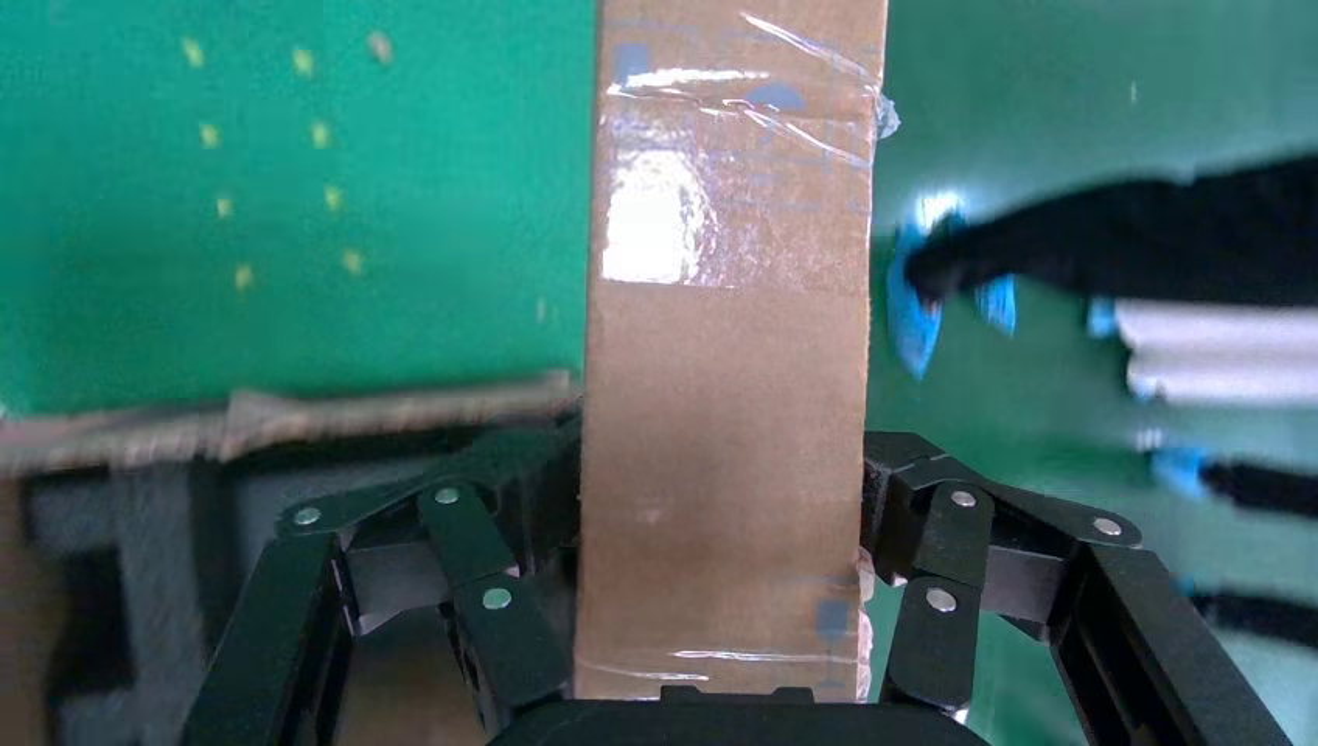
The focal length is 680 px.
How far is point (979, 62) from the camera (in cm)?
86.1
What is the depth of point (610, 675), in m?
0.12
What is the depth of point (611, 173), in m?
0.12
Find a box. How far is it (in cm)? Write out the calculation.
Pixel: (739, 81)
Opposite edges: (588, 343), (866, 354)
Apparent size = √((866 - 588)² + (354 - 343)²) = 278 px
Actual size ≈ 4.9 cm
Depth = focal length · actual size / apparent size = 680 · 4.9 / 278 = 12.0 cm
